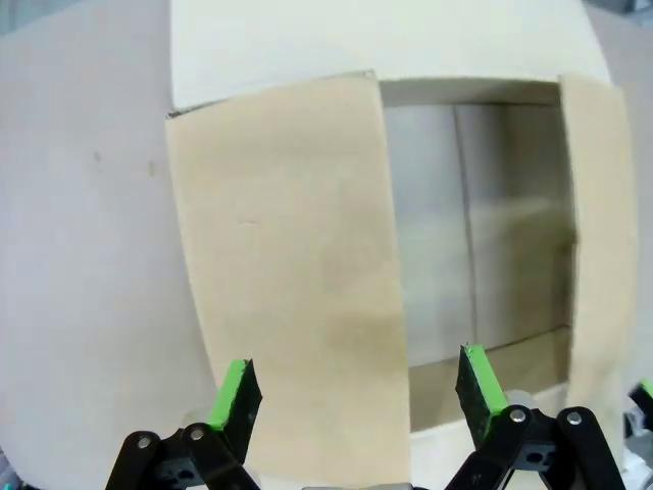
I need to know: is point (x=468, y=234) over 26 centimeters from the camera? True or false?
true
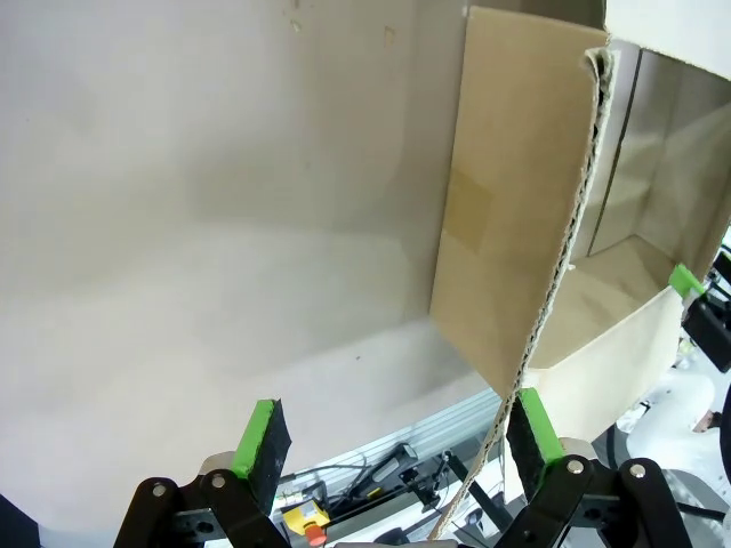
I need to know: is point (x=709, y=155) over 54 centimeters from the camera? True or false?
false
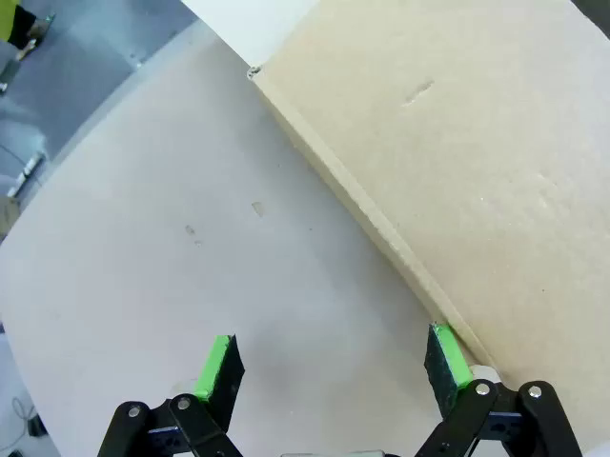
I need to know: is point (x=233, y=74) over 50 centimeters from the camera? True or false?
false
